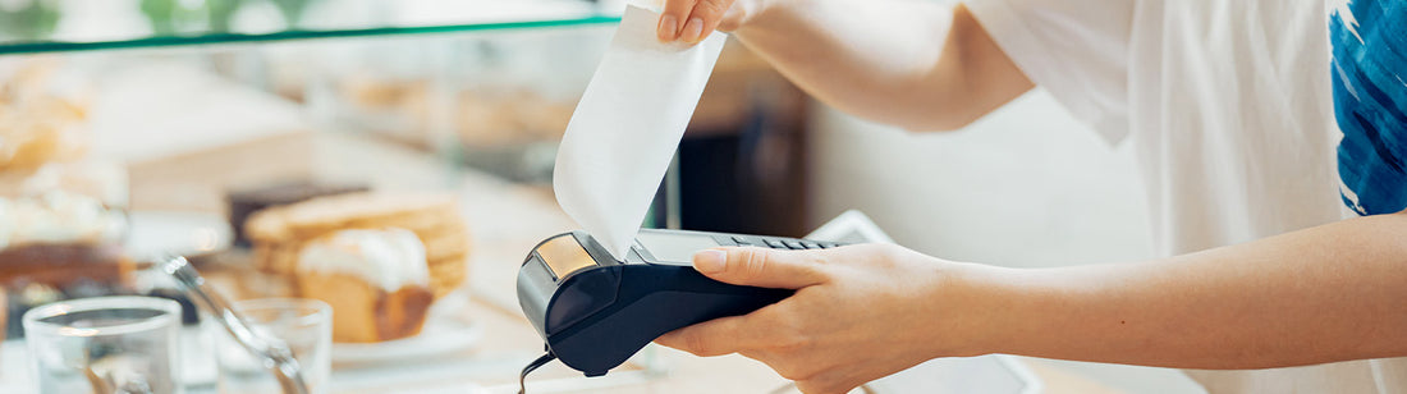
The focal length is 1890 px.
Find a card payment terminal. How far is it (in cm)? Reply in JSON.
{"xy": [631, 292], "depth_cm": 87.9}
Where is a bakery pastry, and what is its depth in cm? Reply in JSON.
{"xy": [366, 212], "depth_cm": 129.0}
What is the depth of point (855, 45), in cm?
116.5
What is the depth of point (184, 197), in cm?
129.7
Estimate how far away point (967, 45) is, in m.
1.25
